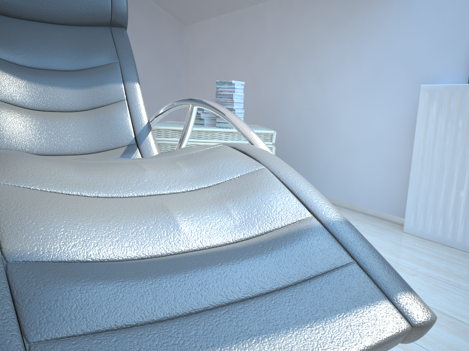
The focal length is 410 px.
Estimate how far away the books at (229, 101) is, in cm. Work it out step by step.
Endpoints: (230, 80), (229, 128)
Real size ≈ 30.5 cm
Size in the image = sqrt((230 - 229)^2 + (128 - 80)^2) = 48 px
Distance = focal length * real size / size in the image = 410 * 30.5 / 48 = 260.5 cm
